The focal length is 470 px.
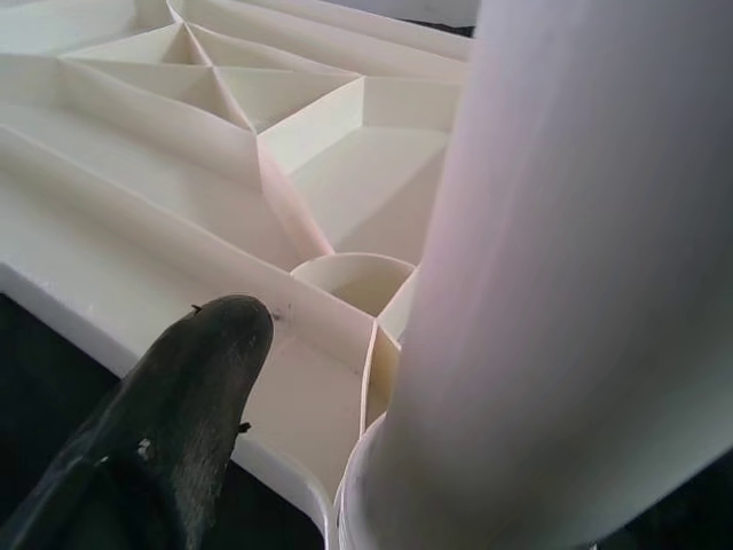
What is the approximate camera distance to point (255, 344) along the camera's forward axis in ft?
0.271

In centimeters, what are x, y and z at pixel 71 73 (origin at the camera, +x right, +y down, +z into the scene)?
(-16.8, -11.1, 26.2)

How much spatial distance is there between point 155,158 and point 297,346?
5.46 inches

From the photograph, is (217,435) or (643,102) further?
(217,435)

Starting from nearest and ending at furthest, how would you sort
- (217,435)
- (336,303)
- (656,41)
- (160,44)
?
(656,41) < (217,435) < (336,303) < (160,44)

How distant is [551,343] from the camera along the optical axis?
63 mm

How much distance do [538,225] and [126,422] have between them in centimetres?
5.6

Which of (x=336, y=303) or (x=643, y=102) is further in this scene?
(x=336, y=303)

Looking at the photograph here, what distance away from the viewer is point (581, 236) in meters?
0.055

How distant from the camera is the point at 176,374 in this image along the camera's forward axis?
6.1cm

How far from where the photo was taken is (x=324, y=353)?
0.407 ft

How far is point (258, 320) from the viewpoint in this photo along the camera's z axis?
0.085m

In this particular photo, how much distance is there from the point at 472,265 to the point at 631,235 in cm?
2.2

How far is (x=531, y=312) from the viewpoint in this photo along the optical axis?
6.3cm

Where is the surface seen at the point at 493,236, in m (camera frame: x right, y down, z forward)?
(0.017, -0.005, 0.064)

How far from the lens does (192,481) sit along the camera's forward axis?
0.199ft

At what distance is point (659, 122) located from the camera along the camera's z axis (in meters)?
0.047

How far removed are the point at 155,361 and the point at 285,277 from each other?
0.058 meters

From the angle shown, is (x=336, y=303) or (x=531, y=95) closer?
(x=531, y=95)

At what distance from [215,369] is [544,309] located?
0.047 meters

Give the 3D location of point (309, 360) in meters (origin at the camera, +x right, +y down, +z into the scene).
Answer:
(-0.015, 0.024, 0.123)

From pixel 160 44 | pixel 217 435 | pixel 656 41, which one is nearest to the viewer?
pixel 656 41
